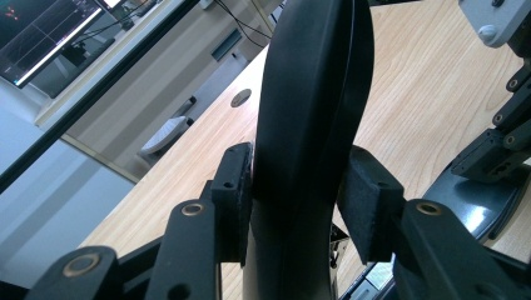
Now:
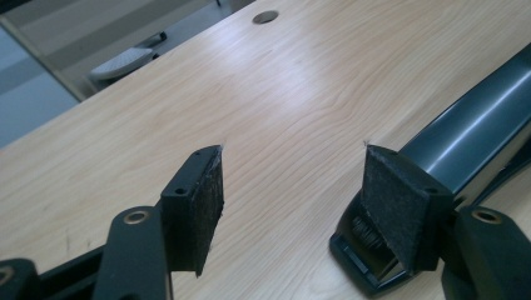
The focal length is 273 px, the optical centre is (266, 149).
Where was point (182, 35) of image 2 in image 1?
[208, 96]
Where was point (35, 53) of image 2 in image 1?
[91, 153]
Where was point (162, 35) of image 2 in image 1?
[191, 100]
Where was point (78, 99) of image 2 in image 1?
[133, 182]
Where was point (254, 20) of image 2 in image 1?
[233, 102]
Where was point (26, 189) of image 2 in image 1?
out of view
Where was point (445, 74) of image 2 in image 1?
[393, 142]
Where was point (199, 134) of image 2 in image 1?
hidden
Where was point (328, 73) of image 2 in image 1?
hidden
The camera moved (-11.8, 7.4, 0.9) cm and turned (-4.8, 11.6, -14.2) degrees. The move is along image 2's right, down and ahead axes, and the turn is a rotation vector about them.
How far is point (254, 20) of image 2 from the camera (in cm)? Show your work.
In image 1: (233, 102)
Lens distortion: small
Corrected for the turn = (233, 102) rotated by (4.8, -11.6, 14.2) degrees = (191, 61)
Disparity in x = 191 - 254 = -63 px
Pixels from centre = 191 - 266 = -75 px
Depth = (focal length × move right - pixels from centre × move ahead) / disparity = (273 × (-11.8) - (-75) × 0.9) / (-63) = (-3221.4 - (-67.5)) / (-63) = -3153.9 / (-63) = 50.1 cm
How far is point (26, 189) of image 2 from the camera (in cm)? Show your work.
In image 1: out of view, so can't triangulate
Depth ≈ 34.9 cm
